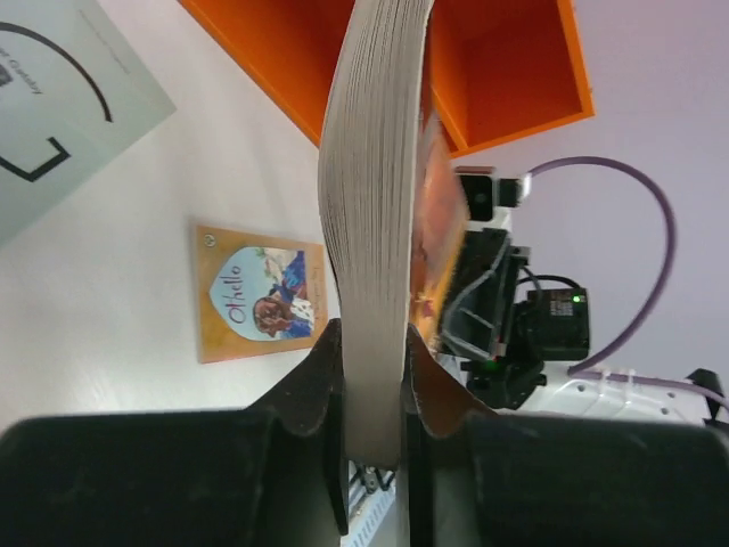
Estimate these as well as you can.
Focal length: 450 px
[INFO] viewer distance to the spot at (627,301): 29.8 inches
[INFO] the spot at (165,88) depth: 16.5 inches
[INFO] the spot at (382,511) depth estimate: 23.9 inches
